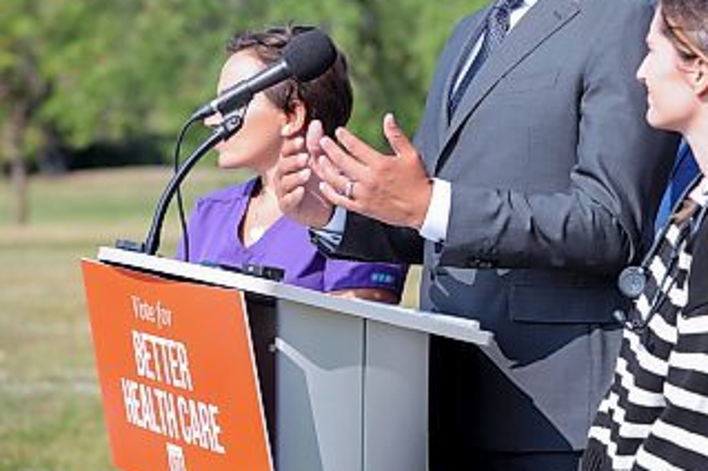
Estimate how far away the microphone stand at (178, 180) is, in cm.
349.4
